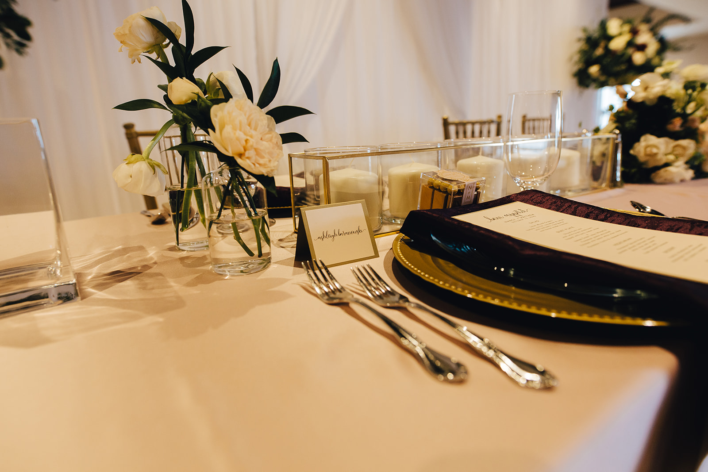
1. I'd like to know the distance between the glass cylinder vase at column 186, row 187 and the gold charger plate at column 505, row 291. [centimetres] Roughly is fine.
40 centimetres
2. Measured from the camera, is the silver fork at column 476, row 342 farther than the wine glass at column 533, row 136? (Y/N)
N
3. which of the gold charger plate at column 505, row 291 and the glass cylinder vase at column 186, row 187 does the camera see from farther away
the glass cylinder vase
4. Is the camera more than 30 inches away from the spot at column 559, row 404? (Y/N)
N
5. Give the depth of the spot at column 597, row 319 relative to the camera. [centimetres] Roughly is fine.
33 centimetres
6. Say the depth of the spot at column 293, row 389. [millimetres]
318 millimetres
